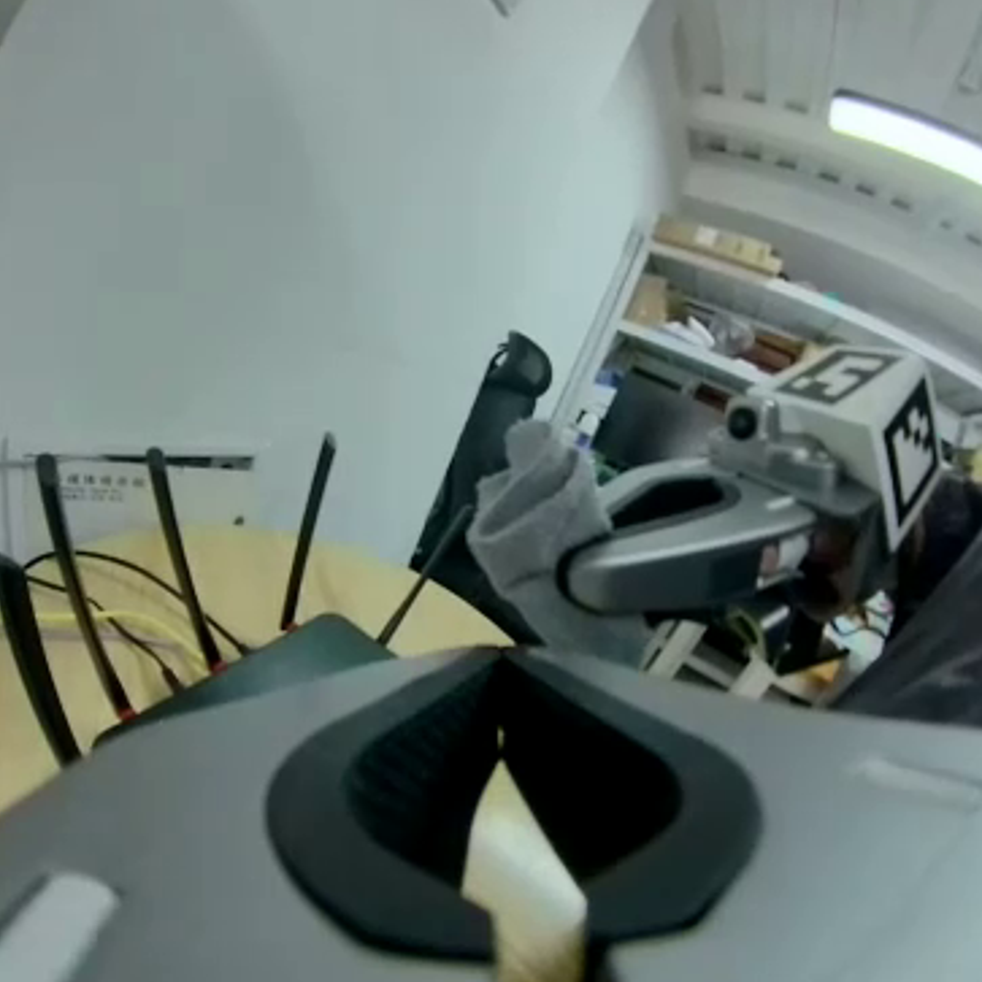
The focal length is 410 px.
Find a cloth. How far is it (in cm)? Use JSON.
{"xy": [539, 507], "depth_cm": 14.1}
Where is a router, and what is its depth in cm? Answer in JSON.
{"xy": [271, 664], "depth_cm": 28.2}
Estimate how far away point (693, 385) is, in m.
2.04
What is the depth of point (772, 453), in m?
0.17
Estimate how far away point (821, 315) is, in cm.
133.6
